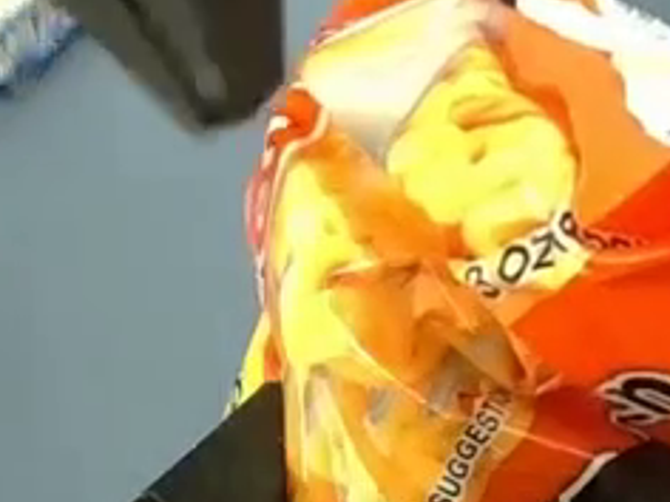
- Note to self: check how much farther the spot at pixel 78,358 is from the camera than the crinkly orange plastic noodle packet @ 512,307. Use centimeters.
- Roughly 26.2 cm farther from the camera.
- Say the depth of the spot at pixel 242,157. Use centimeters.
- Somewhere near 29.6 cm.
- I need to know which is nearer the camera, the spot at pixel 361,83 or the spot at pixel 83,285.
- That would be the spot at pixel 361,83.
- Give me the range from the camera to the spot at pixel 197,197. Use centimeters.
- Roughly 30.9 cm from the viewpoint.
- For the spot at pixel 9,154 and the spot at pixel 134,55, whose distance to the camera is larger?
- I'd go with the spot at pixel 9,154.
